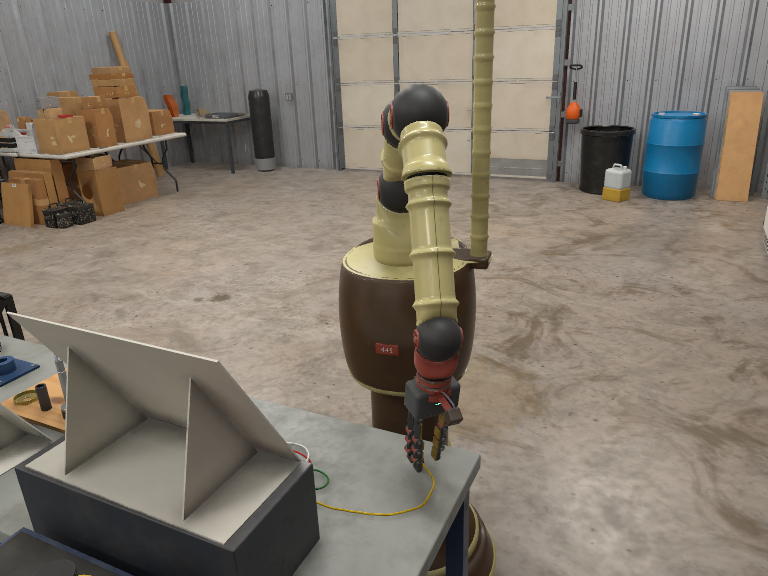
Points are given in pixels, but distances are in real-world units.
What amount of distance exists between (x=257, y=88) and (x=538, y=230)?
507.2 cm

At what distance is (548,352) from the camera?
137.72 inches

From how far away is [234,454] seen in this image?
961mm

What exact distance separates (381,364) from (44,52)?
8180 mm

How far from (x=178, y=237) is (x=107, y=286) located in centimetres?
132.5

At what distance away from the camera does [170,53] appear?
9.544 m

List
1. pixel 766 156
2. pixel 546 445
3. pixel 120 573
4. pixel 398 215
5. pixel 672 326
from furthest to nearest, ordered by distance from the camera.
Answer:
pixel 766 156
pixel 672 326
pixel 546 445
pixel 398 215
pixel 120 573

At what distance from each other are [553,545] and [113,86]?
6.936 metres

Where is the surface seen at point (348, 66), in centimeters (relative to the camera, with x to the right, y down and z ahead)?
(-49.3, -307.3, 839.8)

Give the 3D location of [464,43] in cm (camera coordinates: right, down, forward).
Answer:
(101.3, -307.8, 761.9)

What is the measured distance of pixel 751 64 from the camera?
6483 mm

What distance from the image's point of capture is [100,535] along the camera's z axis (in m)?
0.962

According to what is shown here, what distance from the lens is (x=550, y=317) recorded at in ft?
12.933

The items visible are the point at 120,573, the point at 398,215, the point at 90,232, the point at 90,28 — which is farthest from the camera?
the point at 90,28

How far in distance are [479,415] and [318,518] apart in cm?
193.3

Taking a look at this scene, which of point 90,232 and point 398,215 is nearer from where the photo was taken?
point 398,215

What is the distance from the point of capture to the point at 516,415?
2.917 meters

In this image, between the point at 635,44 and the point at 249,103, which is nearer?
the point at 635,44

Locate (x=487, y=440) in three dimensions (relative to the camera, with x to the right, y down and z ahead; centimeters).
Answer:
(46.9, 69.1, 274.1)

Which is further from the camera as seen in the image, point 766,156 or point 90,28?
point 90,28

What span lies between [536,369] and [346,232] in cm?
306.0

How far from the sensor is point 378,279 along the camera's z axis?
148.6cm

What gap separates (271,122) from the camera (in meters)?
8.981
